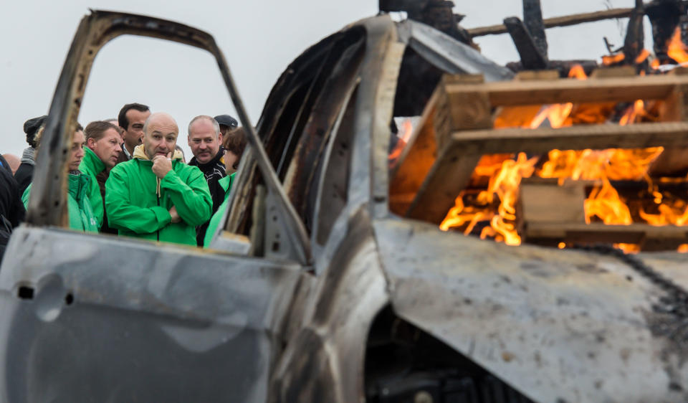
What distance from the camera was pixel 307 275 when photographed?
100 inches

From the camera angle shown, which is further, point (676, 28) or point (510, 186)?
point (676, 28)

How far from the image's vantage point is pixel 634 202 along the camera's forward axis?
2.74 m

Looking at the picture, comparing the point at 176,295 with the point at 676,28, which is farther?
the point at 676,28

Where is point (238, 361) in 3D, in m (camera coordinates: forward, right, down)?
(2.51, -0.33, 0.50)

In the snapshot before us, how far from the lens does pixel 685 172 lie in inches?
107

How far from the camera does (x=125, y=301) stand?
8.75ft

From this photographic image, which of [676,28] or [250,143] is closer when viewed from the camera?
[250,143]

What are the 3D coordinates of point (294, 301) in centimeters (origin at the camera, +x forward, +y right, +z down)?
(249, -15, 31)

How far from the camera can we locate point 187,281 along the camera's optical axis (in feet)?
8.55

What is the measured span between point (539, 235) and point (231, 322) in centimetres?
100

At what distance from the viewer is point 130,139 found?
247 inches

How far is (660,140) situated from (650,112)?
1.32 feet

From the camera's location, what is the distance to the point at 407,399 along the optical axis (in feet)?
6.87

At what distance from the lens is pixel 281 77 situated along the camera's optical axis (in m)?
3.89

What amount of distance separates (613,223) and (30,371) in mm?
2117

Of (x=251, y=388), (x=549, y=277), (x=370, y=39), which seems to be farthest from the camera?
(x=370, y=39)

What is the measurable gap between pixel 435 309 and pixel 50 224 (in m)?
1.68

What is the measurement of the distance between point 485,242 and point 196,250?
99 cm

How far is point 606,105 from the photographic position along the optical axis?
2867mm

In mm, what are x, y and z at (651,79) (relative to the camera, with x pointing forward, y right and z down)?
(2564, 990, -391)

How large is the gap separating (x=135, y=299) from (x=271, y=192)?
58cm

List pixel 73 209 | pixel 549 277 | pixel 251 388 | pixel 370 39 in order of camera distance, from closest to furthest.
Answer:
pixel 549 277, pixel 251 388, pixel 370 39, pixel 73 209
